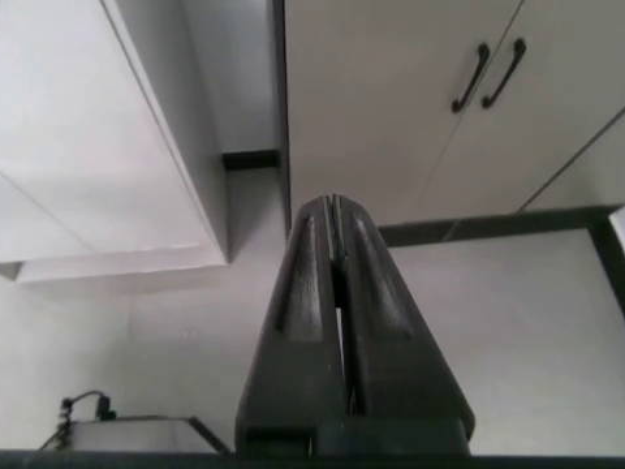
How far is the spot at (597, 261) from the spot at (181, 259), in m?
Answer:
Somewhere around 1.183 metres.
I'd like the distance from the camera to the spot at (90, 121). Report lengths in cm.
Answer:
That's 64.8 centimetres.
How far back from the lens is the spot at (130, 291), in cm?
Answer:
Somewhere near 112.1 centimetres.
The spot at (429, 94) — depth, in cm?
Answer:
Around 70.3 centimetres.
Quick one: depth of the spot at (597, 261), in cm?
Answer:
That's 125.4 centimetres.
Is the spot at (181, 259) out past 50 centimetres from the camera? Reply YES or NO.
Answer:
YES
